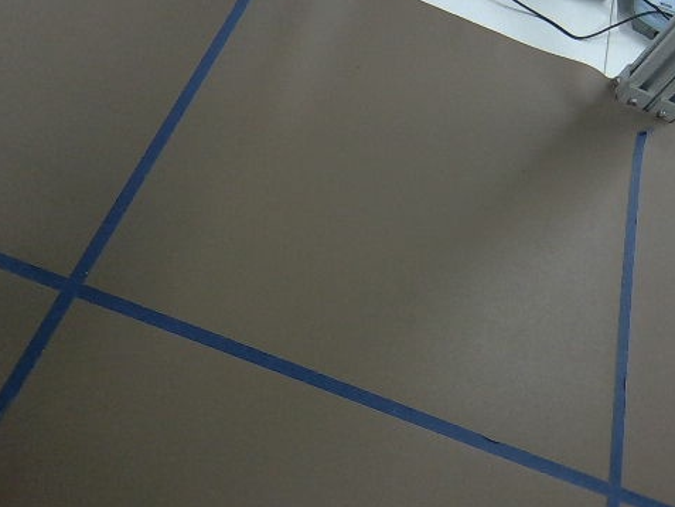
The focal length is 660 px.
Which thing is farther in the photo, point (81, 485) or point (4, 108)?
point (4, 108)

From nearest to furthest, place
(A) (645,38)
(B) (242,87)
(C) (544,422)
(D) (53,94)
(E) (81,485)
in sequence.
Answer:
(E) (81,485)
(C) (544,422)
(D) (53,94)
(B) (242,87)
(A) (645,38)

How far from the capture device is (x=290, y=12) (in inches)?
23.55

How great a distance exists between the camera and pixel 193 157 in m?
0.509

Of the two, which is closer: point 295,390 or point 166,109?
point 295,390

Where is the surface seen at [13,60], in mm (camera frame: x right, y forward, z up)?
(-251, 514, 150)

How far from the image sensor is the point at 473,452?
45.4cm

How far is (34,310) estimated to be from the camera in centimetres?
43.4

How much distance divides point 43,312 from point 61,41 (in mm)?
231

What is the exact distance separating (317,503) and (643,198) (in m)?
0.397

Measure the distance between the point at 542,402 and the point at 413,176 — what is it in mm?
205

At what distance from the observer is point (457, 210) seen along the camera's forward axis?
0.541 m

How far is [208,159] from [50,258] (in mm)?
135

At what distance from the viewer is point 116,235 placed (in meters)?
0.468

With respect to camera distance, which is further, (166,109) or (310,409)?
(166,109)

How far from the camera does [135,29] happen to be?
1.812 feet

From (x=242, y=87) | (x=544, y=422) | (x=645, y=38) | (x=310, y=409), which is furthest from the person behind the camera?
(x=645, y=38)

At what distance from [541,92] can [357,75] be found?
0.183 meters

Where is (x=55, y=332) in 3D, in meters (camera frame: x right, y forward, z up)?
(-0.180, 0.431, -0.050)

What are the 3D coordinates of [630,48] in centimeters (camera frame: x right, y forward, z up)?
(38.6, 84.5, 27.0)

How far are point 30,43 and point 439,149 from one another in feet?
1.124

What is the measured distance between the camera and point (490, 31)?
2.119 ft

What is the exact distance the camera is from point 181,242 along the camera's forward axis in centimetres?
47.6
